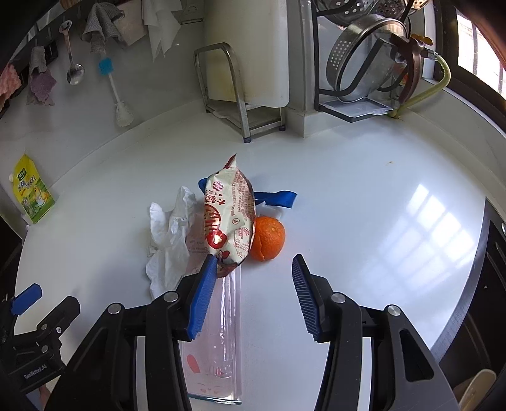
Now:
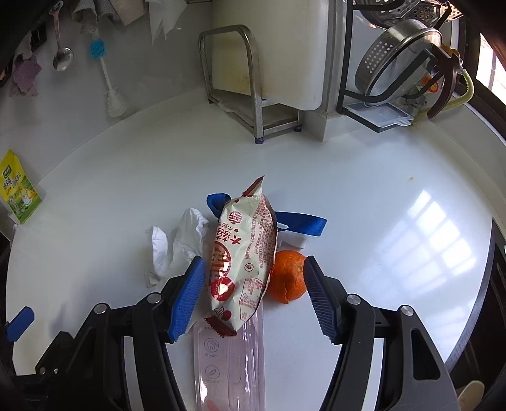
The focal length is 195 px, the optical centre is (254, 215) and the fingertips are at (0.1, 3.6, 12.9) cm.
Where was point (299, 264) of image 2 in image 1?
[273, 225]
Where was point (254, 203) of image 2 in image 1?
[231, 173]
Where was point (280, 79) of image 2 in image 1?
[256, 85]
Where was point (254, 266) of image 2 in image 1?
[240, 219]
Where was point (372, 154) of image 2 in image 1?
[352, 144]
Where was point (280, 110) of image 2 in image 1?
[265, 113]
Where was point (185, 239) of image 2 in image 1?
[178, 212]
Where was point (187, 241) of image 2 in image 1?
[179, 213]
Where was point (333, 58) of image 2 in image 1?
[305, 63]
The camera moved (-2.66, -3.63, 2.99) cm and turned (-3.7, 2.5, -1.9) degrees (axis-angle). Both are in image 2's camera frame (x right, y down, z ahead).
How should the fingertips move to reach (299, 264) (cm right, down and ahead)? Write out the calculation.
Match in image 1: (273, 225)
Lens distortion: small
Without the rotation = (273, 225) rotated by (3.7, -2.5, 1.9) degrees = (264, 213)
Disparity in y = 213 − 264 = -51 px
Pixels from centre = 213 − 215 = -2 px
Depth = (focal length × move down − pixels from centre × move ahead) / disparity = (195 × (-3.63) − (-2) × 2.99) / (-51) = (-707.85 − (-5.98)) / (-51) = -701.87 / (-51) = 13.8 cm
Right of the camera ≈ 3.3 cm
Down from the camera ≈ 3.6 cm
From the fingertips = (right, down, depth) − fingertips = (3.3, 3.6, 13.8) − (0.1, 3.6, 12.9) = (3.2, 0.0, 0.9) cm
Would closing now pinch that exact spot? maybe
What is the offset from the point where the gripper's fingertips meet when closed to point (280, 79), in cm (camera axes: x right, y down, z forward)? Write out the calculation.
Match in image 1: (256, 85)
Lens distortion: too large to triangulate
Depth ≈ 16.3 cm
Right of the camera ≈ 2.7 cm
Down from the camera ≈ -14.0 cm
From the fingertips = (right, down, depth) − fingertips = (2.7, -14.0, 16.3) − (0.1, 3.6, 12.9) = (2.6, -17.6, 3.4) cm
Would closing now pinch that exact spot? no
